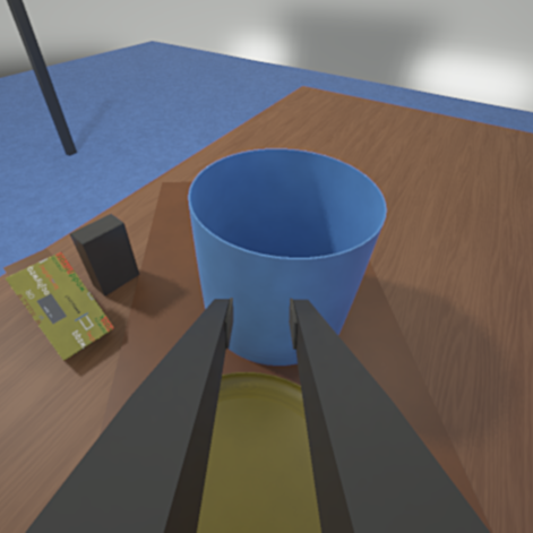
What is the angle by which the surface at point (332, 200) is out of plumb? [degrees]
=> 1°
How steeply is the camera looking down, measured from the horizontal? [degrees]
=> 45°
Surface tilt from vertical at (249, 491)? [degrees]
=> 90°
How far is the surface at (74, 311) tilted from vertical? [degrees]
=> 52°
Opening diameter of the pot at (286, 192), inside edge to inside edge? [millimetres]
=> 167 millimeters
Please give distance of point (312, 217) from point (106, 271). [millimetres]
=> 246 millimeters
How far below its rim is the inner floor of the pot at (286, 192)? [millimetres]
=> 149 millimeters
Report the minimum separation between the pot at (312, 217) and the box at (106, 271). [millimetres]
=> 90 millimeters
